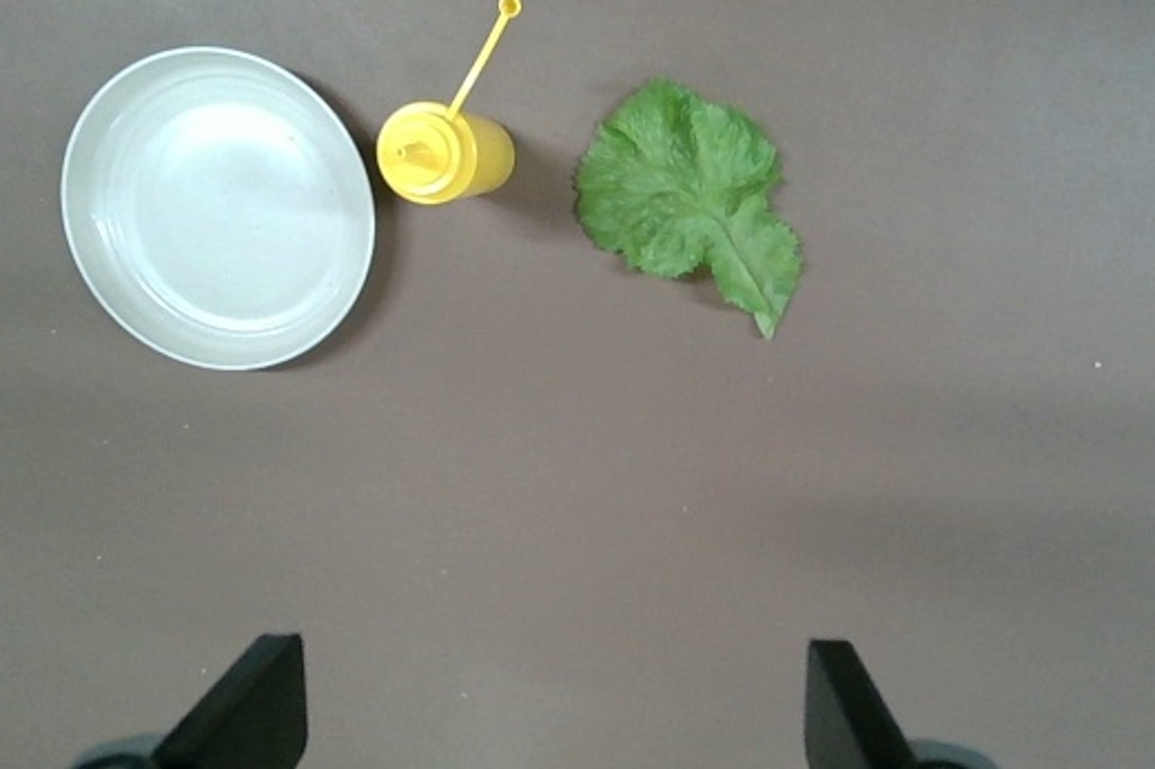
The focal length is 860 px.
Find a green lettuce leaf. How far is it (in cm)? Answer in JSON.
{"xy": [675, 176], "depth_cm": 52.3}
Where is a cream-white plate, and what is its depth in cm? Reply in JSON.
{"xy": [218, 193], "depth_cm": 54.4}
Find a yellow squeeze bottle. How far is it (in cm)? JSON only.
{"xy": [440, 154], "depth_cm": 39.0}
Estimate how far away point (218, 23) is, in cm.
52.8
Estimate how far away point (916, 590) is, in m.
0.584
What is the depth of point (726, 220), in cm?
52.5
